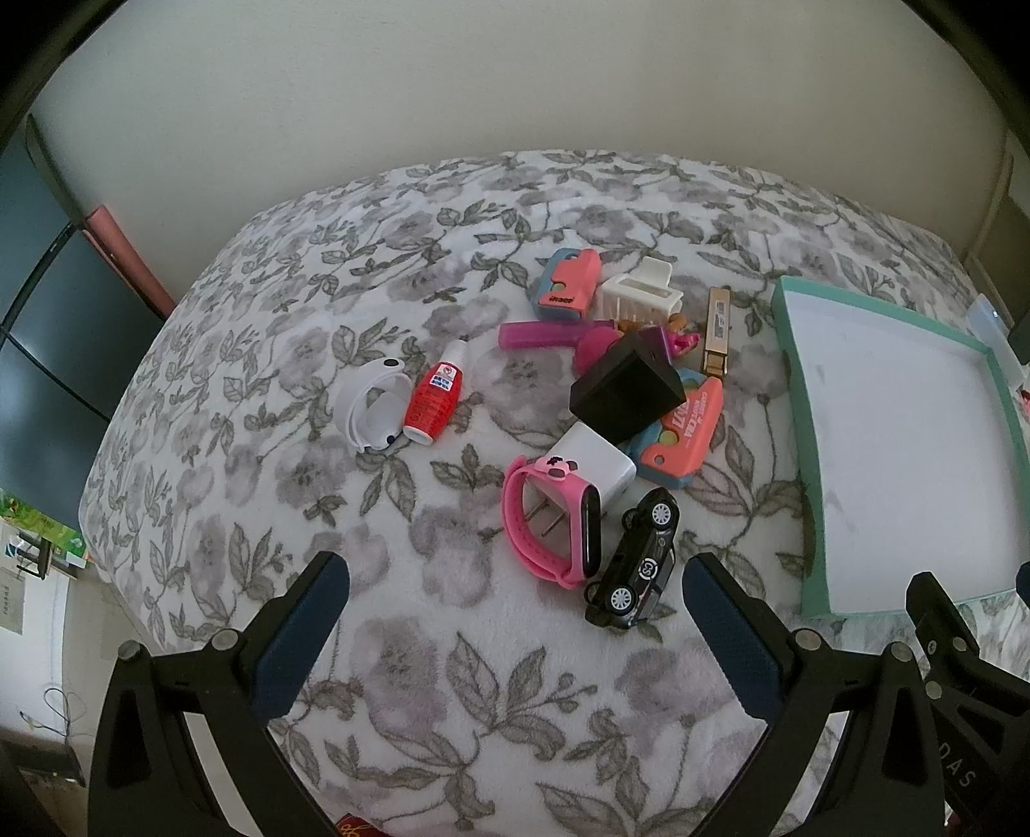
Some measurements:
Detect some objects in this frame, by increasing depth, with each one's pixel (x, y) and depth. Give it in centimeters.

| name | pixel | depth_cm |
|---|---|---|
| black toy car | [634, 581] | 16.4 |
| pink smartwatch | [557, 476] | 17.9 |
| black cube | [631, 386] | 19.2 |
| orange and blue eraser | [667, 453] | 19.9 |
| white plastic box | [645, 295] | 23.9 |
| red glue bottle | [434, 400] | 24.6 |
| white watch band | [375, 427] | 26.0 |
| orange and blue eraser | [566, 288] | 26.8 |

